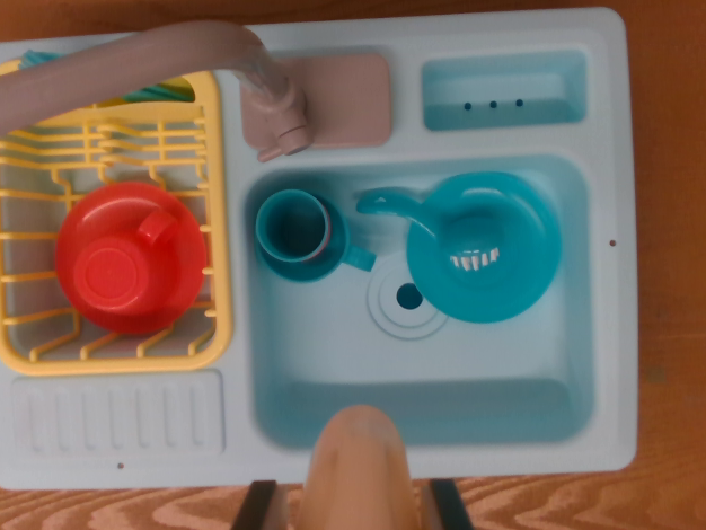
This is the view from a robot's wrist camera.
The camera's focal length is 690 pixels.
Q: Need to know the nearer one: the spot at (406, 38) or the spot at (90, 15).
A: the spot at (406, 38)
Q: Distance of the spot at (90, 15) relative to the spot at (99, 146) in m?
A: about 0.147 metres
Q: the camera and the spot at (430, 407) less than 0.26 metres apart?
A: no
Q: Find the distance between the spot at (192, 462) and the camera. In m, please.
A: about 0.418 metres
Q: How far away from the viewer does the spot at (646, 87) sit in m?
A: about 0.493 metres
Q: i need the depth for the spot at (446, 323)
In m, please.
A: about 0.465 metres
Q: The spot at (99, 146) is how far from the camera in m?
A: about 0.423 metres
